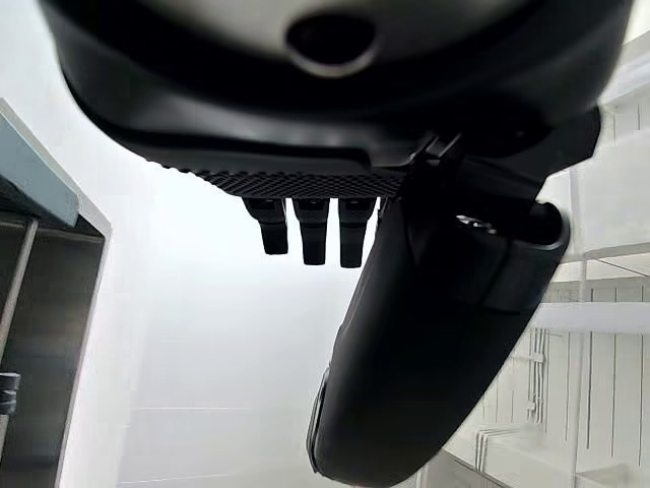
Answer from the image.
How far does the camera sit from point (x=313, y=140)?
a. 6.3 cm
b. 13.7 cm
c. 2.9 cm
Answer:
a
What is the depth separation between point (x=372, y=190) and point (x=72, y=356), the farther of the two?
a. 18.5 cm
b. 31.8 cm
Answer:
b
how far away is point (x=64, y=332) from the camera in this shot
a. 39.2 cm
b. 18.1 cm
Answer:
a
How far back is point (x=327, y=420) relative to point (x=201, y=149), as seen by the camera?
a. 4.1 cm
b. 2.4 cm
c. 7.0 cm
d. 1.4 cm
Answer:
b
